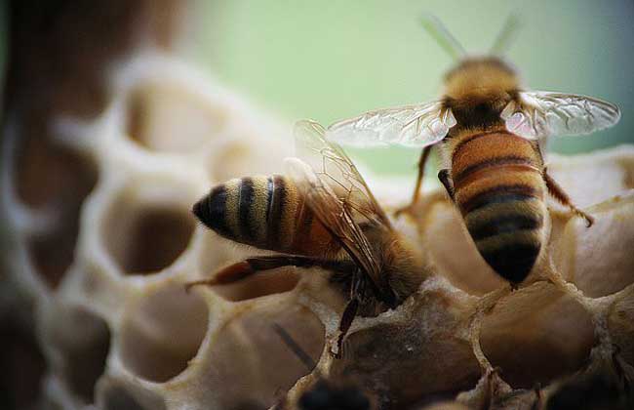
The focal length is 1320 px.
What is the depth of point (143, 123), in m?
0.09
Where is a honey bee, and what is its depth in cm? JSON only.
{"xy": [487, 148], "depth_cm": 6.9}
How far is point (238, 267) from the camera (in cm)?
7.3
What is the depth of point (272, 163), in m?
0.08
